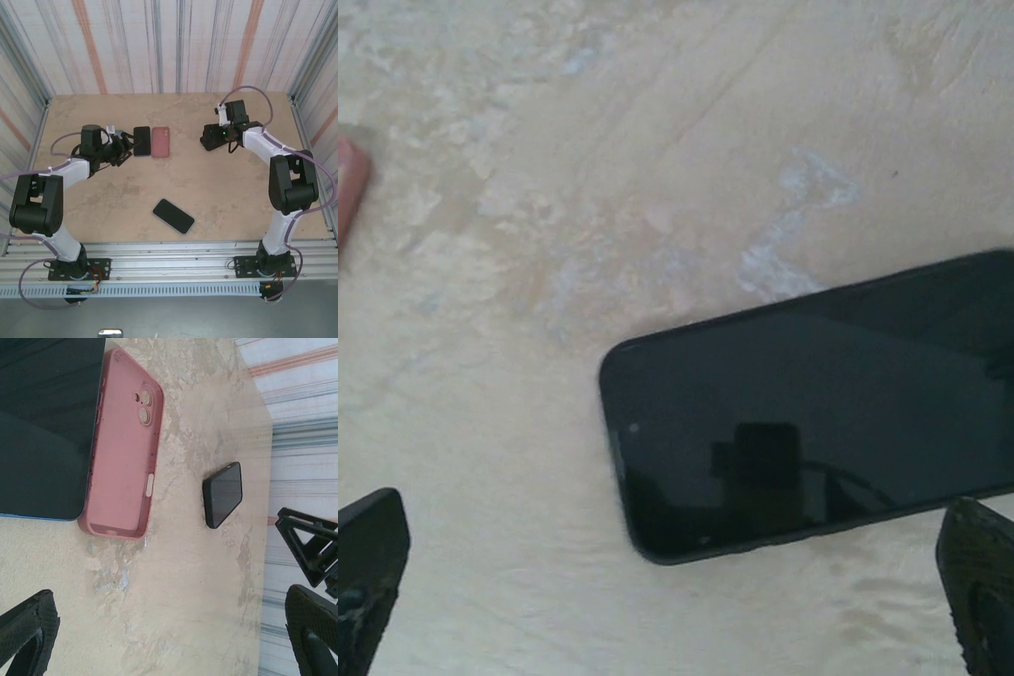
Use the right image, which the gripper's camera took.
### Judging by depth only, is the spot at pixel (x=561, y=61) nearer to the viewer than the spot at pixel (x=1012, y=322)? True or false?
false

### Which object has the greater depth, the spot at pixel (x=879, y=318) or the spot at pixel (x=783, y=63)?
the spot at pixel (x=783, y=63)

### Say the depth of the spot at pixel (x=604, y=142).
approximately 22.1 cm

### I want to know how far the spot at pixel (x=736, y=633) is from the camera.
approximately 17.5 cm

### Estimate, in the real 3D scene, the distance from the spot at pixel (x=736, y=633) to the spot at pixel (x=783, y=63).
approximately 20.7 cm

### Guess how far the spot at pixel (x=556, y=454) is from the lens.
approximately 19.6 cm

